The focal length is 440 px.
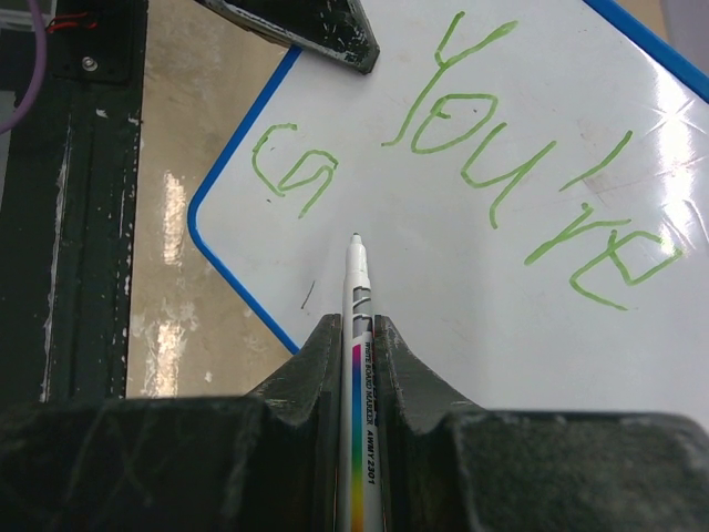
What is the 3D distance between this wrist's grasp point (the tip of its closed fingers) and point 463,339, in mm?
69

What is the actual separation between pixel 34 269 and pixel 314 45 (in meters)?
0.347

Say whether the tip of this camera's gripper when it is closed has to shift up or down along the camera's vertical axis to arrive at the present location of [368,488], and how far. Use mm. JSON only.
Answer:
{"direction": "down", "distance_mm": 28}

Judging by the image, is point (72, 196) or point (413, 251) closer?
point (413, 251)

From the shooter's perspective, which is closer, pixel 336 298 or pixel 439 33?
pixel 439 33

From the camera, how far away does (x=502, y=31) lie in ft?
0.576

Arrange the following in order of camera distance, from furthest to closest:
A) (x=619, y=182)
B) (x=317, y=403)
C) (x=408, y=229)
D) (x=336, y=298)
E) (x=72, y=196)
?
1. (x=72, y=196)
2. (x=336, y=298)
3. (x=408, y=229)
4. (x=619, y=182)
5. (x=317, y=403)

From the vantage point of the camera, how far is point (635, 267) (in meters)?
0.174

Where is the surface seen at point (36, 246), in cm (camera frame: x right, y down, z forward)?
(-29.7, -2.4, 39.0)

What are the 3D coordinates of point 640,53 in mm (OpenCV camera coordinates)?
(103, -82, 160)

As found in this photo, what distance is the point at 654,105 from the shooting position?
6.37 inches

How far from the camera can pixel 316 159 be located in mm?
213

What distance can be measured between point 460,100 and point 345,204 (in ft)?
0.228

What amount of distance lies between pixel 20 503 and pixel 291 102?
208mm

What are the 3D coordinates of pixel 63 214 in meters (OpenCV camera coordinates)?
(-0.279, -0.054, 0.401)

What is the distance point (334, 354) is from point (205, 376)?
0.340m

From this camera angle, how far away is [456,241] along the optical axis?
0.638ft

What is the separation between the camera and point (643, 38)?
6.28 inches

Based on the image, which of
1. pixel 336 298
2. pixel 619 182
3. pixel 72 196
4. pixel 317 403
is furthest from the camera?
pixel 72 196

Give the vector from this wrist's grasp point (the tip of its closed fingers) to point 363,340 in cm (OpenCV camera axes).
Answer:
(0.2, 0.2, -2.1)

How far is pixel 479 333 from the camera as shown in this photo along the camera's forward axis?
0.196 metres

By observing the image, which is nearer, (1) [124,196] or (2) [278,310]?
(2) [278,310]

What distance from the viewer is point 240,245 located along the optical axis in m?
0.233

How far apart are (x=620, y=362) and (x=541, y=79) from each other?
0.394ft

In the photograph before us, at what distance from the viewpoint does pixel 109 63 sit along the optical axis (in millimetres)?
435

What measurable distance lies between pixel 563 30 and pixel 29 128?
0.464m

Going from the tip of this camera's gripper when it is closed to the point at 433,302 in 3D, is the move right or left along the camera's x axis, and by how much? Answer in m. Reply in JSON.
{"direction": "right", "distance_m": 0.034}
